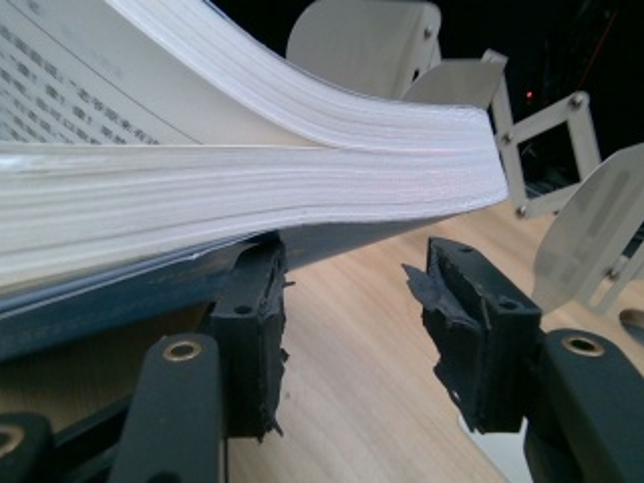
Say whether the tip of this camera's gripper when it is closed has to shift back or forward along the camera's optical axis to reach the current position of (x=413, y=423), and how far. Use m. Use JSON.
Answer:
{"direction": "forward", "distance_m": 0.141}

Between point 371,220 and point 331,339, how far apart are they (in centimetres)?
20.3

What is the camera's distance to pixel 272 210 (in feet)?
0.30

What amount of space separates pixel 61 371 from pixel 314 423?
0.15 metres

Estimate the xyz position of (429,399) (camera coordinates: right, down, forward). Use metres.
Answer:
(0.066, 0.097, 0.268)

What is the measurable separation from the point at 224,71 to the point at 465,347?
83mm

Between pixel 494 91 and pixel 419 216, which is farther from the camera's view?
pixel 494 91

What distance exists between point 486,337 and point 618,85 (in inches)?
75.31

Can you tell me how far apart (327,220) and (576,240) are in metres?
0.24

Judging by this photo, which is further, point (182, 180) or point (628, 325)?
point (628, 325)

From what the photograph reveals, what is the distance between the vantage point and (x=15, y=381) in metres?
0.24

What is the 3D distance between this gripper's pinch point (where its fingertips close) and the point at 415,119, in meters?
0.05

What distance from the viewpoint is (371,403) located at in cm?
25.9

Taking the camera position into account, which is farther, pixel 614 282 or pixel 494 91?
pixel 494 91

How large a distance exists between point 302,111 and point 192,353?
70 millimetres

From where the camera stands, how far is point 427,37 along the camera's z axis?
0.40 metres

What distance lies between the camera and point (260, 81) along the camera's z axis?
109mm

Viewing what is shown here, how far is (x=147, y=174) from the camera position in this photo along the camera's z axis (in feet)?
0.27

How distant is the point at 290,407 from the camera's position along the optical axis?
0.25 m

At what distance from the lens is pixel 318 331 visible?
11.72 inches

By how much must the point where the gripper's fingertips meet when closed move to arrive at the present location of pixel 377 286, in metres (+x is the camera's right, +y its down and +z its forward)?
(0.035, 0.029, 0.229)

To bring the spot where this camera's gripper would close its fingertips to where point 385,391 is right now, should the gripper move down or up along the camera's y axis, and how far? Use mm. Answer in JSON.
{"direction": "down", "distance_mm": 85}

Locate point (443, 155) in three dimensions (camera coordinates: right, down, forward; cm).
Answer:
(3.4, -2.4, 12.2)

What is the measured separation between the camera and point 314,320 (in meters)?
0.30

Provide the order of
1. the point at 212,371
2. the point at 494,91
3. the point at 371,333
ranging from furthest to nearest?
the point at 494,91, the point at 371,333, the point at 212,371

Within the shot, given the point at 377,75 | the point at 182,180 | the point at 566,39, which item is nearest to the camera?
the point at 182,180

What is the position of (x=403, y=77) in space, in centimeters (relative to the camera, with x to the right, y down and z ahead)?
(7.9, -15.9, 42.4)
